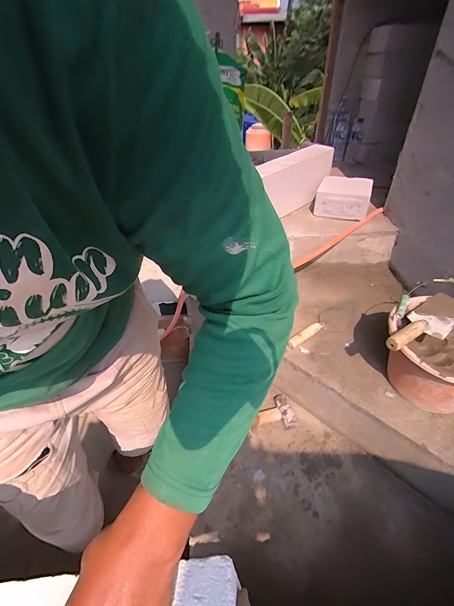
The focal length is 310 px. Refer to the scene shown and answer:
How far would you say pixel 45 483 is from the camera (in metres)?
0.511

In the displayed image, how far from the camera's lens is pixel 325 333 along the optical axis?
3.260 feet

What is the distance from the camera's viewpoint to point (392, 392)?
0.823 metres

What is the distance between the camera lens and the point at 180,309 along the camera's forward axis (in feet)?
4.226

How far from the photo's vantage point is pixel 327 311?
105.5cm

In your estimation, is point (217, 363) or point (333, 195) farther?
point (333, 195)

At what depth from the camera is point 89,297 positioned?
0.238m

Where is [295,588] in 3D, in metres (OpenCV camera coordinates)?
(0.150, 0.629, 0.674)

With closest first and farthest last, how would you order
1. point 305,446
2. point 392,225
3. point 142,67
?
point 142,67 → point 305,446 → point 392,225

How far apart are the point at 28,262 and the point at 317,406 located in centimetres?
92.2

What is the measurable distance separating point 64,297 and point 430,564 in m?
0.909

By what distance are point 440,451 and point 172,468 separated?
0.717 meters

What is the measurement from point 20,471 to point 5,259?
0.481m

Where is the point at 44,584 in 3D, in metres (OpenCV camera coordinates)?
(-0.172, 0.266, 0.289)

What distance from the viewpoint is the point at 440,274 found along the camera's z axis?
93.2cm

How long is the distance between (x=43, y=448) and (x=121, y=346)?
0.208m

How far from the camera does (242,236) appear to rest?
0.231 m

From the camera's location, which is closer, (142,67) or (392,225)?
(142,67)

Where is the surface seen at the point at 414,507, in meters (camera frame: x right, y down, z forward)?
(0.458, 0.500, 0.747)

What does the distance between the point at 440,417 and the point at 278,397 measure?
43.4 cm

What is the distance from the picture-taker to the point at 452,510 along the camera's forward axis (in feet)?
2.333

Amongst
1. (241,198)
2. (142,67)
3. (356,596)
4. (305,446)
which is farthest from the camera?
(305,446)

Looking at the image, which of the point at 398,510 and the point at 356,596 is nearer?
the point at 356,596
